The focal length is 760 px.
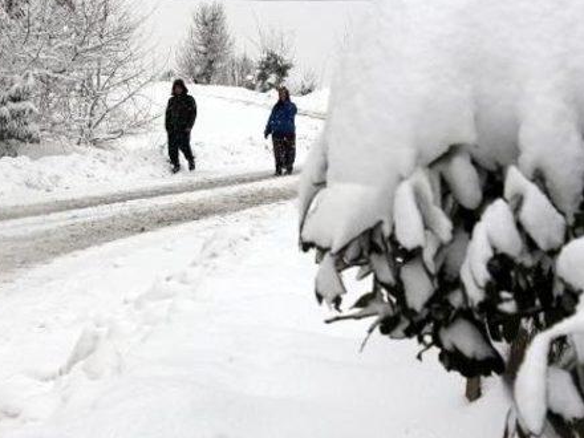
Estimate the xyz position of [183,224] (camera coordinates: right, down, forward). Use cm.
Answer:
(-113, 6, 792)

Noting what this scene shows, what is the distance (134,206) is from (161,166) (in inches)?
221

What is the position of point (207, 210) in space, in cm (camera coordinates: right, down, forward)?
(-99, -10, 890)

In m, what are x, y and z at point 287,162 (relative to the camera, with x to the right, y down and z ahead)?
(-0.09, -1.03, 14.00)

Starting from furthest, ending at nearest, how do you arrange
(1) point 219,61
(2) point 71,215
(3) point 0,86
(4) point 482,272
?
1. (1) point 219,61
2. (3) point 0,86
3. (2) point 71,215
4. (4) point 482,272

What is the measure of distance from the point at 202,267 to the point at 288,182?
6.85 m

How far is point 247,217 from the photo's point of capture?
27.3 ft

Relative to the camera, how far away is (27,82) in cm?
1225

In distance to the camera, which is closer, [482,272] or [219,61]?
[482,272]

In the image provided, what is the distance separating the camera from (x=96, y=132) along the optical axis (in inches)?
617

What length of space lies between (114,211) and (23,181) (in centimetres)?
307

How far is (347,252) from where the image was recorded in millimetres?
1603

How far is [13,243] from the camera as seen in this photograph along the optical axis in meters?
6.73

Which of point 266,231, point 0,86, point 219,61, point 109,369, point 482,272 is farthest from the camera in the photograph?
point 219,61

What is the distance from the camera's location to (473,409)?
2.37m

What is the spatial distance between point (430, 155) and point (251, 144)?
730 inches

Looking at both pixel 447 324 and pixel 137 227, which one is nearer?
pixel 447 324

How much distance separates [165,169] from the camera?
1441 cm

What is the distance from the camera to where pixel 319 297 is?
5.69 feet

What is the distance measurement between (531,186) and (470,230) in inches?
7.1

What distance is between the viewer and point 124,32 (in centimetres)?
1603

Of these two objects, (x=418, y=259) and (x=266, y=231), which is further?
(x=266, y=231)

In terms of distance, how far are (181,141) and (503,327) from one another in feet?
42.4
